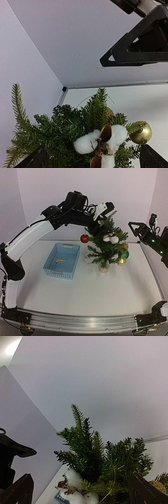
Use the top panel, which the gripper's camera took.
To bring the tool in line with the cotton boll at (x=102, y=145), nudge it right.
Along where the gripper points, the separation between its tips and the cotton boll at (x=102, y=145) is 4.8 centimeters.
